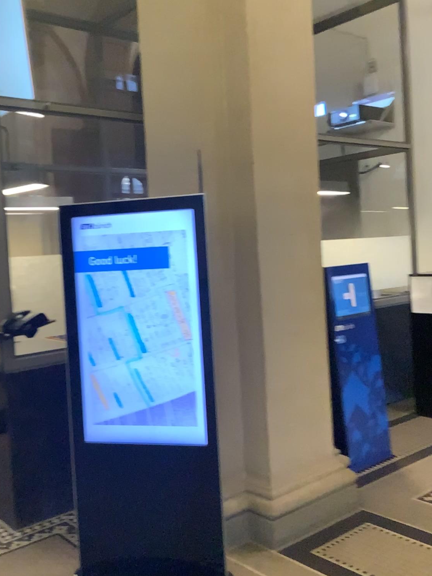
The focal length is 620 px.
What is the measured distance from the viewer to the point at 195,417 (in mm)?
2903

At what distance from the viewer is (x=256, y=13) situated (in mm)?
3234

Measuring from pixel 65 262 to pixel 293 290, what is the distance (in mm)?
1268

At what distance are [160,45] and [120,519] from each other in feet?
8.16

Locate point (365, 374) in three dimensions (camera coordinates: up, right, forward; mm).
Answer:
(-592, 1024, 4276)

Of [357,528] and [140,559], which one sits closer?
[140,559]

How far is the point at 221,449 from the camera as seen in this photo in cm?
334

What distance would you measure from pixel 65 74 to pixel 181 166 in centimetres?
130

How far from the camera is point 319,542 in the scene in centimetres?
324

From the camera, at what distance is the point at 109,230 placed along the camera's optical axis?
2916 mm

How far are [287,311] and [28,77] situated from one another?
2.14 metres

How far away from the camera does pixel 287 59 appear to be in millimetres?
3296

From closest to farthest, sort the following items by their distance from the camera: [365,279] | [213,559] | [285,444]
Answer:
1. [213,559]
2. [285,444]
3. [365,279]

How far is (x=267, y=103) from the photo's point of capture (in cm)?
326

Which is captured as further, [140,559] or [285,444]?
[285,444]

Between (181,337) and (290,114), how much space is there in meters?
1.42

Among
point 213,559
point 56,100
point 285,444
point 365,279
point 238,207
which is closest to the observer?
point 213,559

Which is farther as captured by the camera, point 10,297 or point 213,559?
point 10,297

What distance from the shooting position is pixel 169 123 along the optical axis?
342cm

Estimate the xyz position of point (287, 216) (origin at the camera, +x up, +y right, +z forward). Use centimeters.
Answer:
(40, 40, 347)

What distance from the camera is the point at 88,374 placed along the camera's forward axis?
3.01m

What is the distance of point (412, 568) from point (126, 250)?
2012 millimetres

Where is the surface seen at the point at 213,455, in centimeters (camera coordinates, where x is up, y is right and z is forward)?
(-77, -1, 287)
